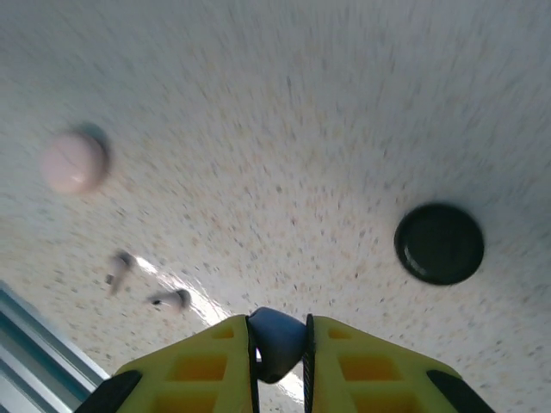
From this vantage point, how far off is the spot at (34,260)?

That's 27.2 cm.

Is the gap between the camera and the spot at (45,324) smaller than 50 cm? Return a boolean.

true

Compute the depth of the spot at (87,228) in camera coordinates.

I'd say 26.2 cm.

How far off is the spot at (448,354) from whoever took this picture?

Maybe 20.5 cm.

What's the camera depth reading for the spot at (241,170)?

It's 23.7 cm away.

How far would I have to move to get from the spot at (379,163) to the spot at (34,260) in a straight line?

Just about 27.9 cm.

